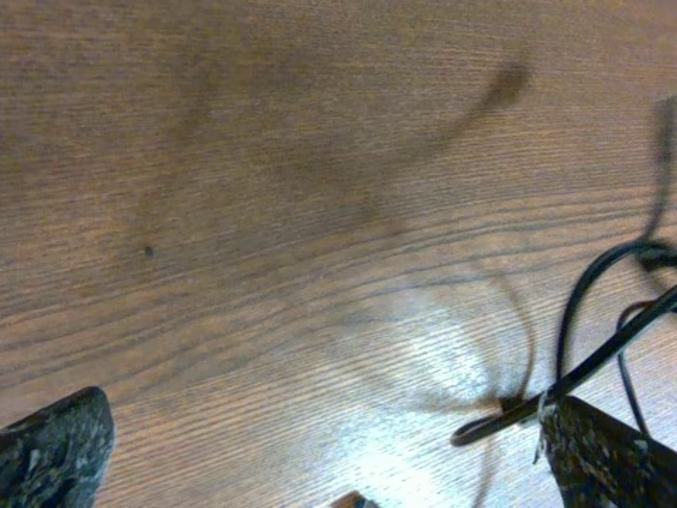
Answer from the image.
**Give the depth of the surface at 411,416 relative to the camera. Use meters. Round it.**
0.20

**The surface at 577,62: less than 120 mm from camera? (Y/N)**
N

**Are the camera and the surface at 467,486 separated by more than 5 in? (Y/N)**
Y

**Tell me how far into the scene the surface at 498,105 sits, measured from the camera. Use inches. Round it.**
9

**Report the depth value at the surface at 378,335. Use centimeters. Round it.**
19

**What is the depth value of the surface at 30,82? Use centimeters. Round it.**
14

